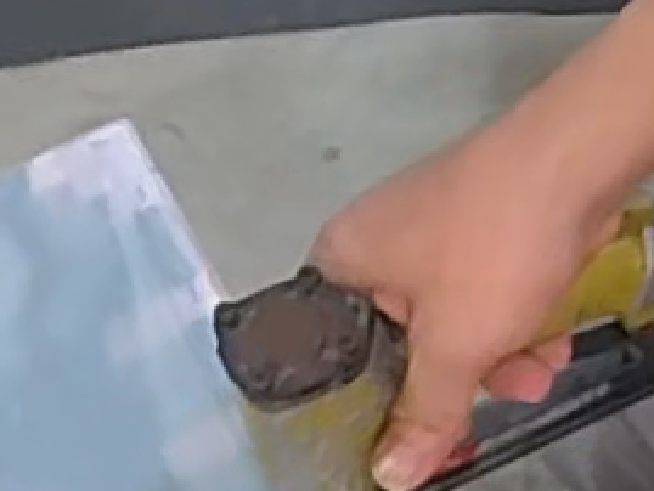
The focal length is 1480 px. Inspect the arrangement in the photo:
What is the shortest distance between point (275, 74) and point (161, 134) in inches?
4.62

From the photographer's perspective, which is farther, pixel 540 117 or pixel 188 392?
pixel 188 392

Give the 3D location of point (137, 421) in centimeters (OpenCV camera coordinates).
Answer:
(-8.3, 7.7, 64.9)

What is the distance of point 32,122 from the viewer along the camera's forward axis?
51.19 inches

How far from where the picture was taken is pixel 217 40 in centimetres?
132.3

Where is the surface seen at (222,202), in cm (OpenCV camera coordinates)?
(-8.6, -3.5, 122.2)

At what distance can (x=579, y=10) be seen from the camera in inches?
52.85

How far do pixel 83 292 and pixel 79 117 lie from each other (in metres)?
0.654

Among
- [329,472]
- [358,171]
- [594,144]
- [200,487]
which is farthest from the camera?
[358,171]

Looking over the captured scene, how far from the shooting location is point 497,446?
23.02 inches

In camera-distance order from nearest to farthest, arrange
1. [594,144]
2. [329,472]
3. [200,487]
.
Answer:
1. [594,144]
2. [329,472]
3. [200,487]

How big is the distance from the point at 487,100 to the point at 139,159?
65.7 centimetres

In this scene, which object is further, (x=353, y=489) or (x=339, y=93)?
(x=339, y=93)

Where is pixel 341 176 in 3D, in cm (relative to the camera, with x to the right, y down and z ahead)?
(1.2, -5.7, 122.9)

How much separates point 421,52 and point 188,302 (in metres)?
0.715

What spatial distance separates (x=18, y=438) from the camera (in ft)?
2.125

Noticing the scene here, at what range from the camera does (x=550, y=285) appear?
47.4cm

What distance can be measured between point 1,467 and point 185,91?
2.374ft

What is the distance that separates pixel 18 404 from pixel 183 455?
0.260ft

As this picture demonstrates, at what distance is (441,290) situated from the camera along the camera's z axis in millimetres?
481

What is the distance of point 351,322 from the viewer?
48.9 cm

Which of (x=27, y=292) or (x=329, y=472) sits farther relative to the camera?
(x=27, y=292)

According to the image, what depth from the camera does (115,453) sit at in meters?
0.642
